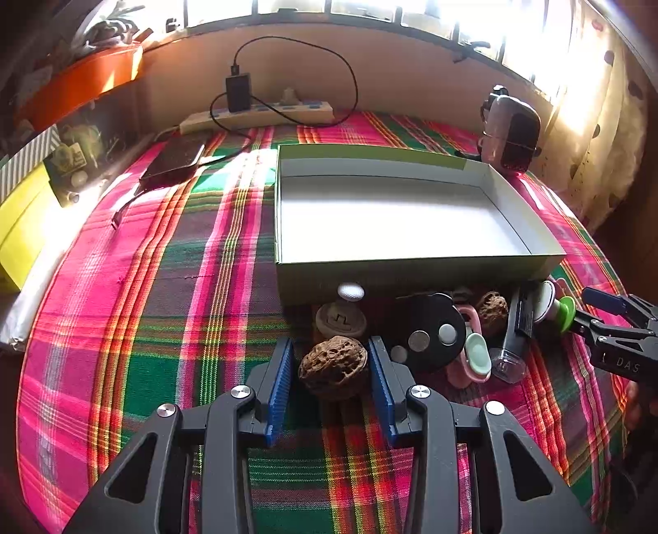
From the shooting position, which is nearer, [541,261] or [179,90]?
[541,261]

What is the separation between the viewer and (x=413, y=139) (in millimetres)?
352

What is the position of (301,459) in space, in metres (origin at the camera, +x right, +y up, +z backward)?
(-0.013, -0.082, -0.093)

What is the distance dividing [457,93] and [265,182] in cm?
51.7

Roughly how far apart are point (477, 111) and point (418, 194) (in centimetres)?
47.0

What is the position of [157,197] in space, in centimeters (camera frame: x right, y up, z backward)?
(-17.5, 8.4, -20.6)

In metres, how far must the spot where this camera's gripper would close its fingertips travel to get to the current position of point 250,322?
0.045

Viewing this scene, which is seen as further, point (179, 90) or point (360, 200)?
point (179, 90)

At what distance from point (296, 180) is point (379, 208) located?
0.269ft

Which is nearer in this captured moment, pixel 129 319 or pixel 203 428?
pixel 203 428

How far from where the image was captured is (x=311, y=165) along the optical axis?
0.221 metres

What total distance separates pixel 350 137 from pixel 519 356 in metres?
0.327

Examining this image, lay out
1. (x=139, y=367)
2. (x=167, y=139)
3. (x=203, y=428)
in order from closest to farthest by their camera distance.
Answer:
(x=203, y=428)
(x=139, y=367)
(x=167, y=139)

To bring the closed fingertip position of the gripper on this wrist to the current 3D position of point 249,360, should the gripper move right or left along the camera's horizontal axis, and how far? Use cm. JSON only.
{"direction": "left", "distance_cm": 4.1}

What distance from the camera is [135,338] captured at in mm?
120

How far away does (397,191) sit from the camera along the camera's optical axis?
0.226 metres

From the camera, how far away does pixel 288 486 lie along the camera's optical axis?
0.276 feet

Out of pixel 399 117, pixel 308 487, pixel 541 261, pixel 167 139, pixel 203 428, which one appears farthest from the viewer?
pixel 399 117

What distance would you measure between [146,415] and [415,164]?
0.301m

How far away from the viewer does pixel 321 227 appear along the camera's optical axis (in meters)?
0.185

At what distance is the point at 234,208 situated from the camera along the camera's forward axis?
197mm

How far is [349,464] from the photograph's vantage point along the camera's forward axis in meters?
0.093

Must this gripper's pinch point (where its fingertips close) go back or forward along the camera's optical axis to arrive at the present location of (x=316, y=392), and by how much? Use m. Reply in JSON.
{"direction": "back", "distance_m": 0.027}

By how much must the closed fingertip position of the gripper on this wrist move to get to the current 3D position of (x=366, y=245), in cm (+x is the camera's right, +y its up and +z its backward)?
(2.7, 5.9, -4.7)

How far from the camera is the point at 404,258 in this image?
0.123 m

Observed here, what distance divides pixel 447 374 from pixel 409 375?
0.051 m

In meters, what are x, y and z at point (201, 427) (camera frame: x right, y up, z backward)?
(-0.039, -0.046, -0.061)
